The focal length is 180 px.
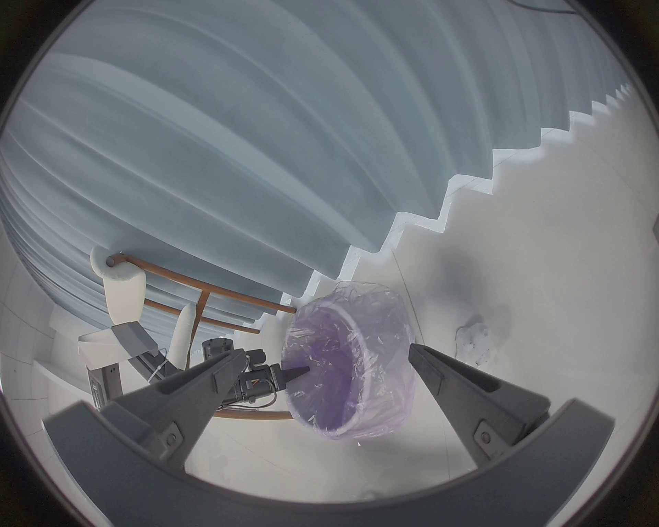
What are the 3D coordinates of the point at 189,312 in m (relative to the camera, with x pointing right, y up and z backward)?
(-0.428, -0.147, -0.448)

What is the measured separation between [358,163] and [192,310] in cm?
64.1

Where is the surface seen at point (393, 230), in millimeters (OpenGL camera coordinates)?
(216, 113, -565)

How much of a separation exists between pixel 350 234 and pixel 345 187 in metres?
0.158

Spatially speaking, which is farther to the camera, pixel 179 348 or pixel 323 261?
pixel 323 261

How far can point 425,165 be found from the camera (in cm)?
34.5

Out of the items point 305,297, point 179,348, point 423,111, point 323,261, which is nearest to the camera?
point 423,111

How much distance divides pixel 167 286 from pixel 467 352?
3.420ft

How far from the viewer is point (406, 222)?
1.756ft

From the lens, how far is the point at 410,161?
12.40 inches

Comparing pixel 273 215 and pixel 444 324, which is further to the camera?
pixel 273 215

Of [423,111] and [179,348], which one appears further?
[179,348]

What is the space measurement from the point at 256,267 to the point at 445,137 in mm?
692

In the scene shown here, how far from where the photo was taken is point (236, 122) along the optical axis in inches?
9.12

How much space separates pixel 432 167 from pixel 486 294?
0.326 metres

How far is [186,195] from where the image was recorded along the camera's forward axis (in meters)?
0.314

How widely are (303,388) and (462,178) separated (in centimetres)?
68.7

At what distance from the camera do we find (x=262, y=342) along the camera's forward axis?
0.875m

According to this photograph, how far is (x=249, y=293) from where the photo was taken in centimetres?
73.1

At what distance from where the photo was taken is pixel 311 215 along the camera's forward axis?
50.9 cm

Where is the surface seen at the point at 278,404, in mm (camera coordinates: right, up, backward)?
(-221, -616, -635)

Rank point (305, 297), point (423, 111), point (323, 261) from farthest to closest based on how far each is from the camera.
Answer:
1. point (305, 297)
2. point (323, 261)
3. point (423, 111)

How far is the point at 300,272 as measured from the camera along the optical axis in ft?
2.331
